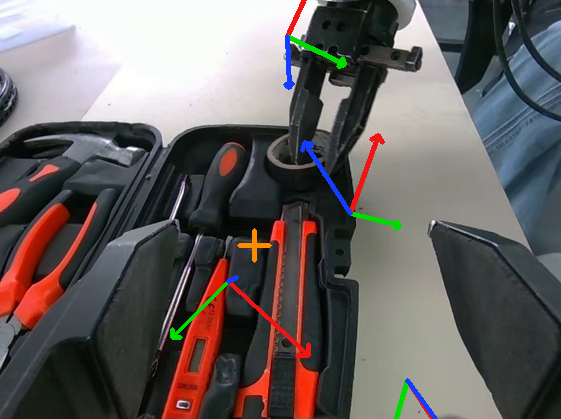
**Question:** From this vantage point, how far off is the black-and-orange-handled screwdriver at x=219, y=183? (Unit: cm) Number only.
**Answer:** 26.4

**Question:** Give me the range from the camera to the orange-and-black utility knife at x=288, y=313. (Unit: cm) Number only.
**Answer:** 19.7

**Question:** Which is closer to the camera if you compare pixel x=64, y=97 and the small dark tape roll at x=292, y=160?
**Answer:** small dark tape roll at x=292, y=160

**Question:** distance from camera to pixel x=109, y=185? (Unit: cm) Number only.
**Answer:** 27.1

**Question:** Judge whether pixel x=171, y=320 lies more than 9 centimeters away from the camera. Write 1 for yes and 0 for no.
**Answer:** 1

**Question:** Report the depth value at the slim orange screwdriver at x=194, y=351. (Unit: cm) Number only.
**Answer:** 18.5

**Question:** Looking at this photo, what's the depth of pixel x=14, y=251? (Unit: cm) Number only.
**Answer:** 22.9

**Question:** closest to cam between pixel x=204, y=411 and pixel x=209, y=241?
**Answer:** pixel x=204, y=411

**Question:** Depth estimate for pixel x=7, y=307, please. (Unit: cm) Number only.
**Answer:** 20.2

